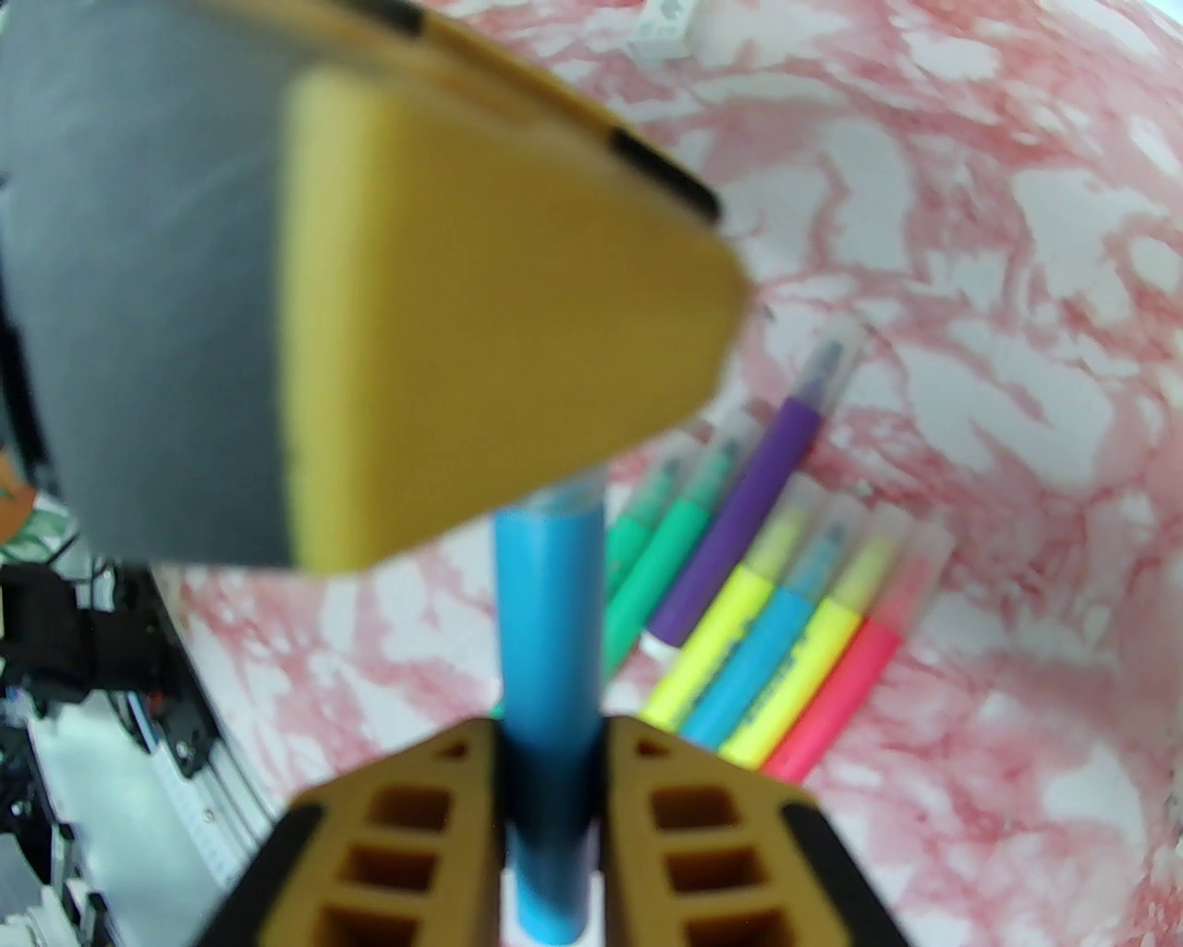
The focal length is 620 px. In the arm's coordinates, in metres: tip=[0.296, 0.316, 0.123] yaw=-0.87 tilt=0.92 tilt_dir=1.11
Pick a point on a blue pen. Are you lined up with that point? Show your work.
Blue pen: pixel (545, 602)
Going straight down, the gripper lands at: (567, 754)
Gap right in the picture ≈ 0.010 m, ignoring height (the point only appears left of the landing spot because of the viewpoint)
Gap up in the picture ≈ 0.023 m
Picture right, in the arm's axes = (cos(yaw), sin(yaw)) = (cos(-0.87), sin(-0.87)) = (0.645, -0.764)
Picture up, in the arm's axes = (-sin(yaw), cos(yaw)) = (0.764, 0.645)
Move = gap right × picture right + gap up × picture up = 0.010 × (0.645, -0.764) + 0.023 × (0.764, 0.645) = (0.024, 0.007) m
New position = tip + move = (0.296, 0.316) + (0.024, 0.007) = (0.320, 0.323) m
Distance to move = √(0.024² + 0.007²) = 0.025 m
Lined up (within 0.02 m)? 0.025 ≥ 0.02, so no
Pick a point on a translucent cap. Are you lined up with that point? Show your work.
Translucent cap: pixel (836, 356)
Going straight down, the gripper lands at: (567, 754)
Gap right in the picture ≈ 0.051 m
Gap up in the picture ≈ 0.110 m
Picture right, in the arm's axes = (cos(yaw), sin(yaw)) = (cos(-0.87), sin(-0.87)) = (0.645, -0.764)
Picture up, in the arm's axes = (-sin(yaw), cos(yaw)) = (0.764, 0.645)
Move = gap right × picture right + gap up × picture up = 0.051 × (0.645, -0.764) + 0.110 × (0.764, 0.645) = (0.117, 0.032) m
New position = tip + move = (0.296, 0.316) + (0.117, 0.032) = (0.413, 0.348) m
Distance to move = √(0.117² + 0.032²) = 0.121 m
Lined up (within 0.02 m)? 0.121 ≥ 0.02, so no
